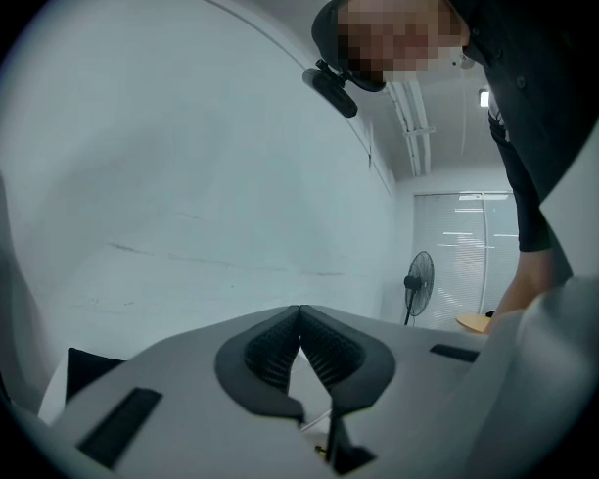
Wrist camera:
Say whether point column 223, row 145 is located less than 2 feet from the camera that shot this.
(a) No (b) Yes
b
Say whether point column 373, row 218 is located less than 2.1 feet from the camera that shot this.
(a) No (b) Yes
a
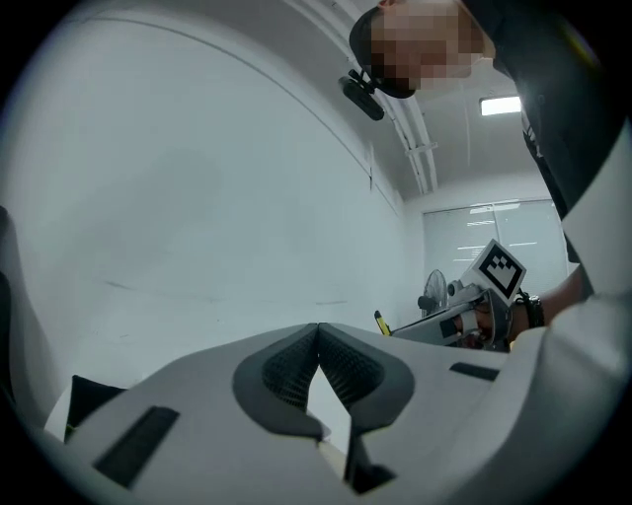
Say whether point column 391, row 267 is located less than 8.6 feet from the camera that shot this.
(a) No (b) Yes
b
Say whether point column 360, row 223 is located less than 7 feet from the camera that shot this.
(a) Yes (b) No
a
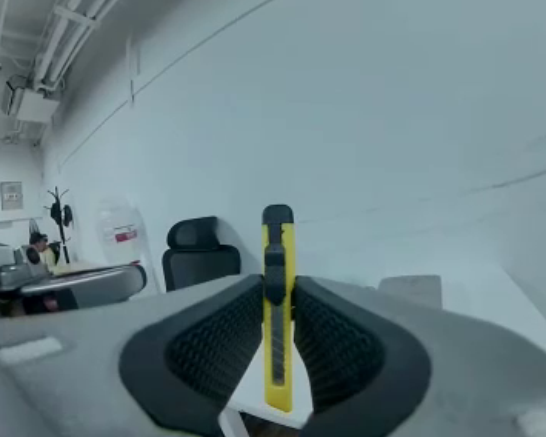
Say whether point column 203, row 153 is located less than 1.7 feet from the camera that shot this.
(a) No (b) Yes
a
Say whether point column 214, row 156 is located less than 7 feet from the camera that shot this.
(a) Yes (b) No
a
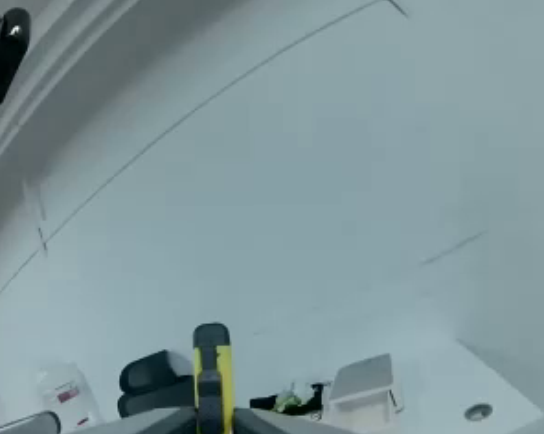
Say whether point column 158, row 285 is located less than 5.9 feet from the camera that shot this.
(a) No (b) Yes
b
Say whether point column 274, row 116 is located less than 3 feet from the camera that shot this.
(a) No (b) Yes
a
